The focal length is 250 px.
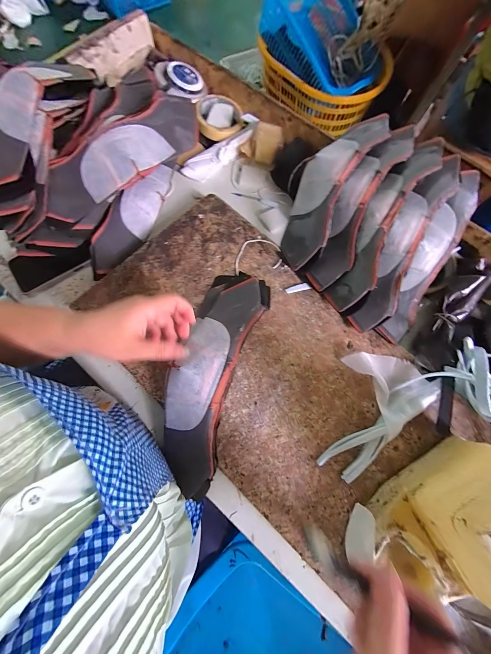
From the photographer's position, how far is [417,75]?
3.764 ft

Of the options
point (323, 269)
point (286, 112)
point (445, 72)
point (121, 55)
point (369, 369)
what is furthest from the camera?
point (445, 72)

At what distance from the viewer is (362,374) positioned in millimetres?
356

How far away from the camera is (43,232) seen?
0.390m

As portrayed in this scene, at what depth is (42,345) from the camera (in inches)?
10.13

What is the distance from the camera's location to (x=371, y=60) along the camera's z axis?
43.57 inches

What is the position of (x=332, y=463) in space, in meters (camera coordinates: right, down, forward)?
(0.114, 0.177, 0.324)

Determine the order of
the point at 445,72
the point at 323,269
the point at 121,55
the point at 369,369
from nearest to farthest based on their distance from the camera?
the point at 369,369 < the point at 323,269 < the point at 121,55 < the point at 445,72

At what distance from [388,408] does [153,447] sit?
0.310 meters

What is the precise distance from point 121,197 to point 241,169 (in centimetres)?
23.1

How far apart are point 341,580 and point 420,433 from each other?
0.662 feet

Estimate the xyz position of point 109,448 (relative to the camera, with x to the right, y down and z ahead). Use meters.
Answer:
(-0.117, 0.105, 0.215)

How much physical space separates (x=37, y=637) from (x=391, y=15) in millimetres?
1804

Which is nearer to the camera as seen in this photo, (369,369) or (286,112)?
(369,369)

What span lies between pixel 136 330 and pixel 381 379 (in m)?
0.321

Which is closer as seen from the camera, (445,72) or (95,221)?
(95,221)

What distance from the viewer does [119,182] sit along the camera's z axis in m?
0.364

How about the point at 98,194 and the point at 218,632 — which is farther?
the point at 218,632

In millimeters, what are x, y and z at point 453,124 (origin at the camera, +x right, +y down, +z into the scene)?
(724, -704, 865)

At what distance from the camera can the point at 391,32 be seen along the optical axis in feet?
3.359

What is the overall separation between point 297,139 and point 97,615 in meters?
0.607

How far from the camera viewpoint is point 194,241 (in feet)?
1.338

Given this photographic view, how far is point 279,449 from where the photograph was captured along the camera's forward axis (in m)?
0.327
